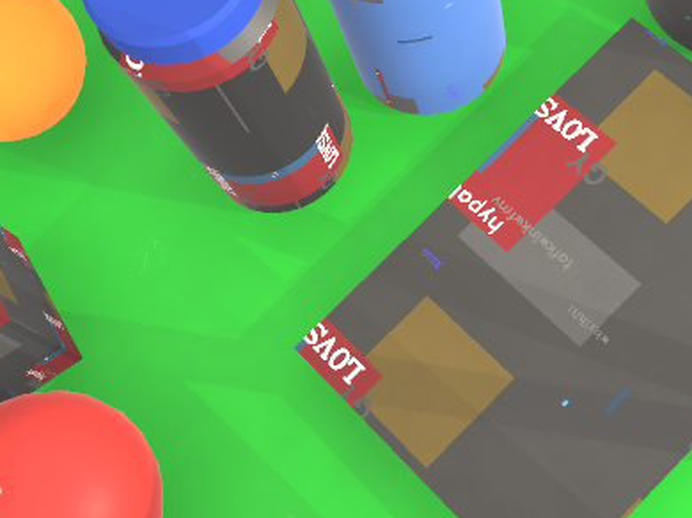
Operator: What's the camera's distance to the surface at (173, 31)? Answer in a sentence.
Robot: The surface at (173, 31) has a depth from the camera of 33.1 centimetres.
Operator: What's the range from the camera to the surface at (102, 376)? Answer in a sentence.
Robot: In this image, the depth of the surface at (102, 376) is roughly 45.7 centimetres.
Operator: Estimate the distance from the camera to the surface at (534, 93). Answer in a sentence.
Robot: The distance from the camera to the surface at (534, 93) is 45.7 centimetres.
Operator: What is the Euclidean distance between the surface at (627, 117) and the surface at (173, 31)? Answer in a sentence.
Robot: The real-world distance between the surface at (627, 117) and the surface at (173, 31) is approximately 19.2 centimetres.
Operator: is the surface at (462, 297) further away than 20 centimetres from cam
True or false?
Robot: True
